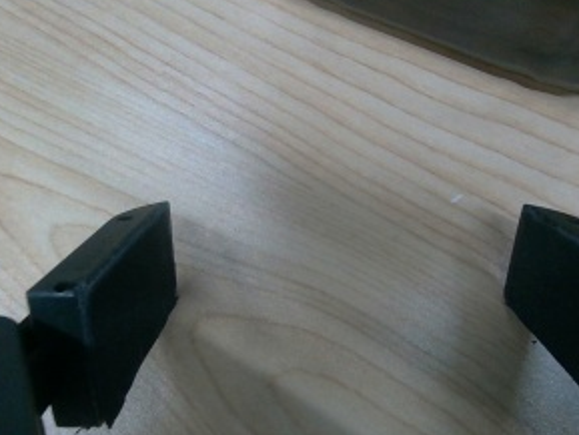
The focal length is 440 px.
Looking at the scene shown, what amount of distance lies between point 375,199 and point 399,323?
0.106ft

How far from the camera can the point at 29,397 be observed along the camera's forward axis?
0.160ft

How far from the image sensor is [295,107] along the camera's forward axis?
0.418ft

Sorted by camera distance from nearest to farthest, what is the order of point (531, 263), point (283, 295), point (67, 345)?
point (67, 345), point (531, 263), point (283, 295)

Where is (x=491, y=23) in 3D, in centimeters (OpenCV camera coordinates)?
(5.9, -5.6, 12.4)

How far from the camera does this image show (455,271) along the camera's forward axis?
0.103 m

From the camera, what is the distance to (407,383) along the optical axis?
0.303 feet

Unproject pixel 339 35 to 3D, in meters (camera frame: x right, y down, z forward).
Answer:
(0.016, -0.060, 0.141)

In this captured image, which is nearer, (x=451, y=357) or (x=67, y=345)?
(x=67, y=345)

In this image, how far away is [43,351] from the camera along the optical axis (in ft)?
0.202

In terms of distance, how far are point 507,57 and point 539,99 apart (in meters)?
0.016

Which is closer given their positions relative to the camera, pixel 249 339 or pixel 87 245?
pixel 87 245

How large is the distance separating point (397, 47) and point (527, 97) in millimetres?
42

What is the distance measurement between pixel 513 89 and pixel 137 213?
0.113 metres

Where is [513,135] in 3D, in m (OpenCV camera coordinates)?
(0.064, -0.023, 0.121)

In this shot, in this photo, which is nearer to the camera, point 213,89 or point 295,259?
point 295,259

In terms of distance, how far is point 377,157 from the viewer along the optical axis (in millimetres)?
119

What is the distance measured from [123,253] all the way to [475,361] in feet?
0.248

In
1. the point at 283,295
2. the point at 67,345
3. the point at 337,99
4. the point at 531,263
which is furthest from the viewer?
the point at 337,99

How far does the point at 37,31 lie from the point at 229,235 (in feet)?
0.338

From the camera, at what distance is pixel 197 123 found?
4.94 inches

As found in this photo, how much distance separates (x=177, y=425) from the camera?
9.0cm

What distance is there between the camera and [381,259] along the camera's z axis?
0.105 metres
